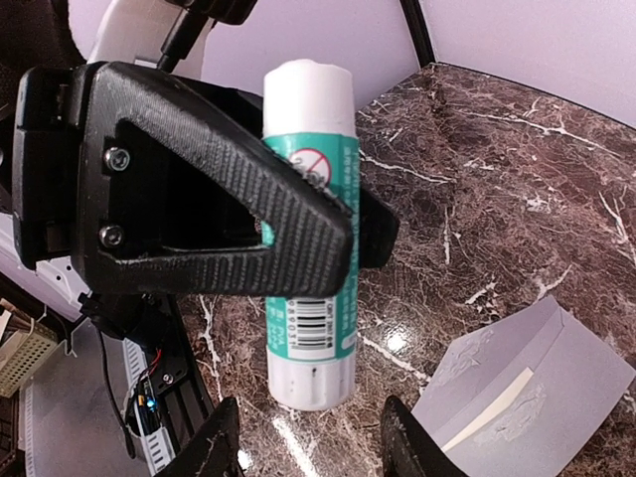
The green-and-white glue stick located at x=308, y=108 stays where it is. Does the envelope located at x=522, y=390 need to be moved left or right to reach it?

left

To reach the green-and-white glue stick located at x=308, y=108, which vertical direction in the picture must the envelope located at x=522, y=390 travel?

up

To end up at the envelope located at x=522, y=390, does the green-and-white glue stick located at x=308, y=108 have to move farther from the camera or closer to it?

farther

